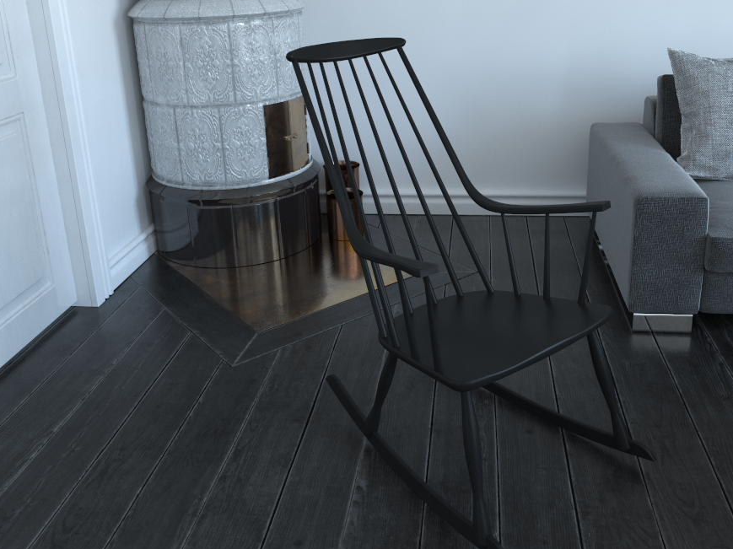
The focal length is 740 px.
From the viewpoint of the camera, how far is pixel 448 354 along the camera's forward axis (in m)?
1.69

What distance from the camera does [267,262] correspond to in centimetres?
315

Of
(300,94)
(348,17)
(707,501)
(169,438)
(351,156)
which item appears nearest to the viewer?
(707,501)

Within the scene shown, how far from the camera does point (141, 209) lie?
3.20 meters

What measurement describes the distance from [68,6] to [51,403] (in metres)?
1.33

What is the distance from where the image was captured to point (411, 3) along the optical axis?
323 cm

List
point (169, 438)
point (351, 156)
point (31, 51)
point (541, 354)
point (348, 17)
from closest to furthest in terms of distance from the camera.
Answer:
point (541, 354) → point (169, 438) → point (31, 51) → point (348, 17) → point (351, 156)

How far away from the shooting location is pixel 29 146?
2.47m

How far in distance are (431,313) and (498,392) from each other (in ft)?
2.40

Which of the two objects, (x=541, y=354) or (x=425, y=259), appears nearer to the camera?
(x=541, y=354)

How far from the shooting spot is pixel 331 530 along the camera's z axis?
1.75 m

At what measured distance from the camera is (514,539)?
5.59 feet

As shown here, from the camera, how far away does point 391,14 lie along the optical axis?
3.26 m

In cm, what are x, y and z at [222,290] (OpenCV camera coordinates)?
(-56, 6, 292)

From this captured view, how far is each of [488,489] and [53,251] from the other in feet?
5.66

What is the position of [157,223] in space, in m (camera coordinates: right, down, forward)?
(-0.90, -0.22, 3.21)

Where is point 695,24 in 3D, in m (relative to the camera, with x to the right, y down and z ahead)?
(1.42, -1.08, 3.09)

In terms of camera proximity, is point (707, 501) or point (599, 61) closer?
point (707, 501)

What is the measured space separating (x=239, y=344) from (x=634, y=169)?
1468 mm

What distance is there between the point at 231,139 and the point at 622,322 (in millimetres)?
1612

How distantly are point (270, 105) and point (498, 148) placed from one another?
1.13 m

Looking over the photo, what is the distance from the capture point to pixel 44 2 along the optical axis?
238 centimetres
